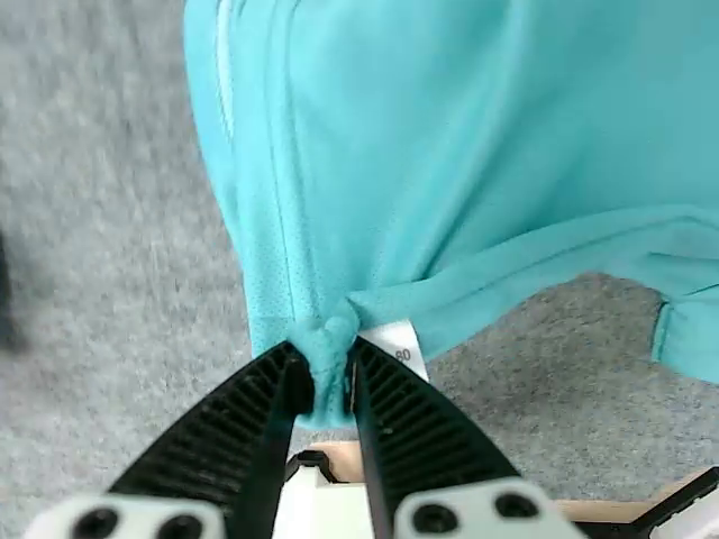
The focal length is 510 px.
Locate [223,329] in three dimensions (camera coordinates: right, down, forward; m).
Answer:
(-0.055, 0.029, 0.228)

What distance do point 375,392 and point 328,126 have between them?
0.278 ft

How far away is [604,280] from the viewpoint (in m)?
0.218

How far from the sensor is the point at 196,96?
0.166 metres

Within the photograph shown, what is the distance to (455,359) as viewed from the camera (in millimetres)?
237

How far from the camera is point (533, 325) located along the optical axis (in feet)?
0.750

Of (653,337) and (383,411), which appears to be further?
(653,337)

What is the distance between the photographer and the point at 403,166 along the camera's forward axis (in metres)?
0.160

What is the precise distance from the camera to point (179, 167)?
194mm

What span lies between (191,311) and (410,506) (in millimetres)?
170

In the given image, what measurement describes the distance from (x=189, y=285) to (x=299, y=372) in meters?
0.113

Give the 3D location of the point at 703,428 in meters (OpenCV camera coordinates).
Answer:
(0.182, 0.084, 0.260)

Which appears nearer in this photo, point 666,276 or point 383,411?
point 383,411

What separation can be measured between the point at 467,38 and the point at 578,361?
15.7 cm

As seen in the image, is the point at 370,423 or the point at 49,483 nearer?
the point at 370,423

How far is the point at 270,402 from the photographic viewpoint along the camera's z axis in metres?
0.105

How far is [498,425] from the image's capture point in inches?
10.11
